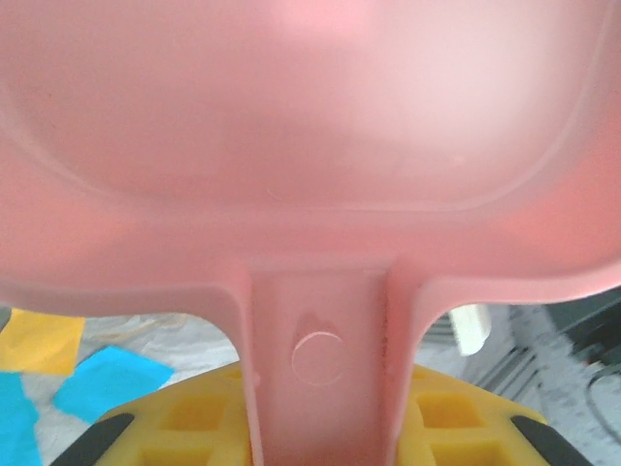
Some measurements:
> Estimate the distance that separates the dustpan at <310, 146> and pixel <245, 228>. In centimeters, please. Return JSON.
{"answer_cm": 2.4}
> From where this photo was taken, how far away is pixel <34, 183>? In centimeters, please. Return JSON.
{"answer_cm": 7.1}
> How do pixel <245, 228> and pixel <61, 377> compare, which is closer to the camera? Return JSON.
{"answer": "pixel <245, 228>"}
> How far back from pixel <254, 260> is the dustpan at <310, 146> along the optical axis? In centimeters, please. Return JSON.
{"answer_cm": 2.3}
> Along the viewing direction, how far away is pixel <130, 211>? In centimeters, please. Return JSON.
{"answer_cm": 7.9}
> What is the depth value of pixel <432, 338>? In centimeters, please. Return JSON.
{"answer_cm": 53.6}
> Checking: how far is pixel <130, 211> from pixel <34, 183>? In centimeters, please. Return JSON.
{"answer_cm": 1.7}
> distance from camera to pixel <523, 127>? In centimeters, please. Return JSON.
{"answer_cm": 8.3}
